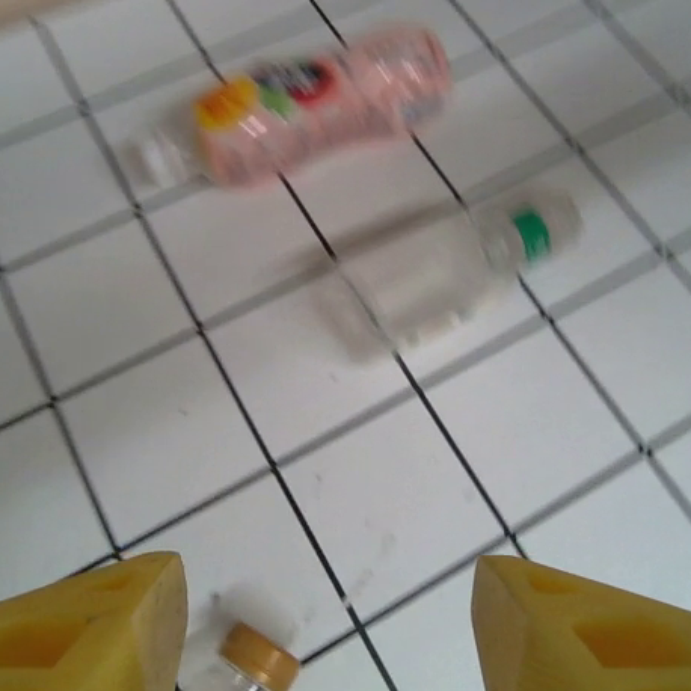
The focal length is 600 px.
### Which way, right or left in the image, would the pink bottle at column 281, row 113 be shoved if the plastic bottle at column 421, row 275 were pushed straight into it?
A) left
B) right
A) left

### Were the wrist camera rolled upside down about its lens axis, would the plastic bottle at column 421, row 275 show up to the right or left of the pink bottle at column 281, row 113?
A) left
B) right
A) left

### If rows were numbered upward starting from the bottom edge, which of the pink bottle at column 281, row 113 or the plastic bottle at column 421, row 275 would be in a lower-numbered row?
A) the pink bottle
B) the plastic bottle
B) the plastic bottle

